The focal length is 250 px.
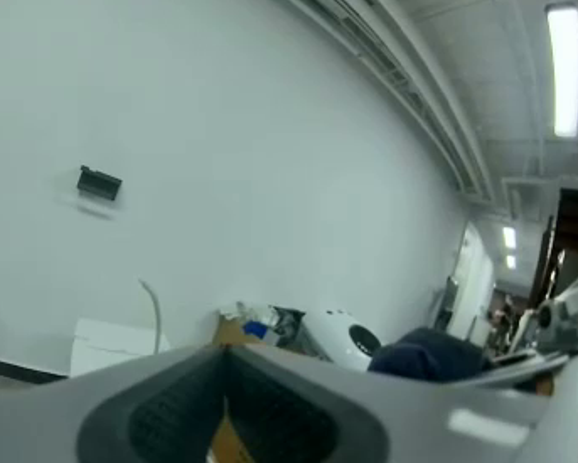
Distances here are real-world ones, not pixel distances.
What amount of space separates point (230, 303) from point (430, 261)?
2.874 metres

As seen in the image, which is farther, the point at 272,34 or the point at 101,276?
the point at 272,34

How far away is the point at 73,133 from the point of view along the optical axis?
2.448ft

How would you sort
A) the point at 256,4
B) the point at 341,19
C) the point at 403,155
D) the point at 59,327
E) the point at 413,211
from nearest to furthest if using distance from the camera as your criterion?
the point at 59,327 → the point at 256,4 → the point at 341,19 → the point at 403,155 → the point at 413,211

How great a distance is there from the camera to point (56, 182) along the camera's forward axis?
2.418ft

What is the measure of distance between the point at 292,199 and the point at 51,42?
58.15 inches

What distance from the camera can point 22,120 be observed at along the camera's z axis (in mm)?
595

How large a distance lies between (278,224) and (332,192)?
0.504 m

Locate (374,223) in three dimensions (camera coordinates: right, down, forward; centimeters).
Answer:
(72.6, -6.8, 219.4)

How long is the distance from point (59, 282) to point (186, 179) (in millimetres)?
757

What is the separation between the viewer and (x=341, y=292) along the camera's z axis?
2.056 metres

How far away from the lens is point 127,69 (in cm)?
83.2

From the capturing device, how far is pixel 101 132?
82.2 centimetres

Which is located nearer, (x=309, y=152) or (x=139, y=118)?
(x=139, y=118)

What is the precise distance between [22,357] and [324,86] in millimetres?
2341

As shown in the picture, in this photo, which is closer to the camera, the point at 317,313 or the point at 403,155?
the point at 317,313

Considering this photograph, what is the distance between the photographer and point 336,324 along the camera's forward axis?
3.687 ft

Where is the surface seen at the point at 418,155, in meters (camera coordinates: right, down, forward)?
(1.395, -0.774, 2.634)

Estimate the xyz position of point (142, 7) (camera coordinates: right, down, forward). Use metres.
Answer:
(-0.610, -1.063, 0.801)

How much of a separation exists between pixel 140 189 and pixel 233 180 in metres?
0.470

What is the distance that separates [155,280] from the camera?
3.578 ft

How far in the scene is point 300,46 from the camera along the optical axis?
1.429 metres

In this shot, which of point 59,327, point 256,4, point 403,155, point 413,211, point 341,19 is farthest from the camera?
point 413,211
